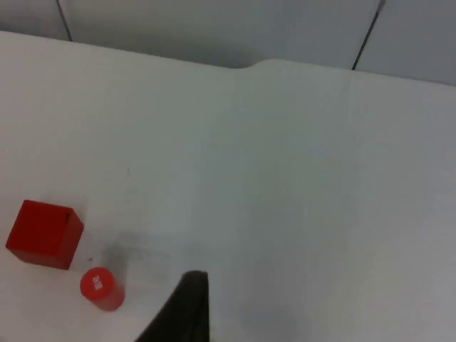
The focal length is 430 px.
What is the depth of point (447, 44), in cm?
53.7
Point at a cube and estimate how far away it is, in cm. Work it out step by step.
Pixel: (44, 235)
Edges: (14, 223), (78, 245)
Size in the image = √((78 - 14)² + (245 - 223)²) = 68 px
True size ≈ 6.4 cm
Depth = focal length × true size / size in the image = 430 × 6.4 / 68 = 40.5 cm
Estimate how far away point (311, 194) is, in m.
0.497
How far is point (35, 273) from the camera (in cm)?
44.1
